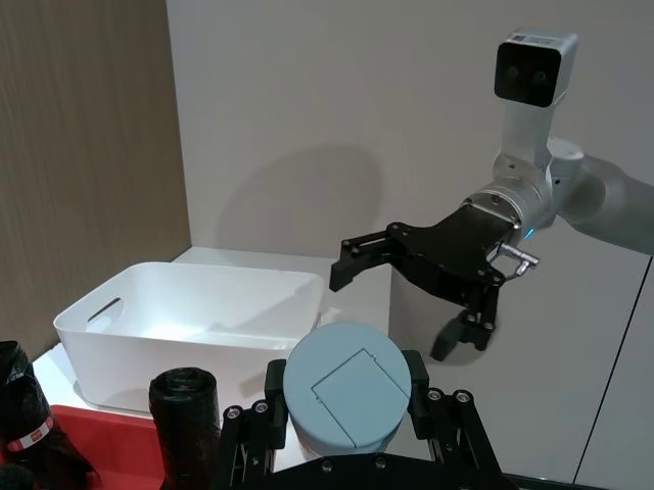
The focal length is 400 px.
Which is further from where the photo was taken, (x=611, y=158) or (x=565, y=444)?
(x=565, y=444)

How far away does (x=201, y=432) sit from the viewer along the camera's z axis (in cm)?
29.0

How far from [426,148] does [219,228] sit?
1.656 ft

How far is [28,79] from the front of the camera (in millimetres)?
522

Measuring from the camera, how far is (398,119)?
821 millimetres

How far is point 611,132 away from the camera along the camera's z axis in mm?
777

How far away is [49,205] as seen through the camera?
57.0 cm

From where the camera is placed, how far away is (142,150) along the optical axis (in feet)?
2.529

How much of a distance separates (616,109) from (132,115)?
2.990 ft

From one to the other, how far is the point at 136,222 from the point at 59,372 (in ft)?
1.029

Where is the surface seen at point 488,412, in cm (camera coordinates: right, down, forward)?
(41.7, 45.3, 104.2)

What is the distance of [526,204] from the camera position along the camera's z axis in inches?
12.87

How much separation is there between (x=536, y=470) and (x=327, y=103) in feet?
3.602

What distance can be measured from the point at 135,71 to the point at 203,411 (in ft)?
2.212

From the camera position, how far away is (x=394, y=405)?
154 millimetres

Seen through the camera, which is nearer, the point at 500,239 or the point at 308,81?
the point at 500,239

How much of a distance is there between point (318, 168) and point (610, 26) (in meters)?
0.599

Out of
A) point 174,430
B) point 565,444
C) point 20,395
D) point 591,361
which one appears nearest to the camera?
point 174,430

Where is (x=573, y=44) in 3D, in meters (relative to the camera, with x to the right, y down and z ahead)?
(0.150, -0.120, 0.245)

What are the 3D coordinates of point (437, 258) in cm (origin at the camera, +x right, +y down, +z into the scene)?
(7.2, 1.3, 26.6)

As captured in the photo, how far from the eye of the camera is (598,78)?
0.748m

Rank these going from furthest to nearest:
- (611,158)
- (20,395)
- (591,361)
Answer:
(591,361)
(611,158)
(20,395)
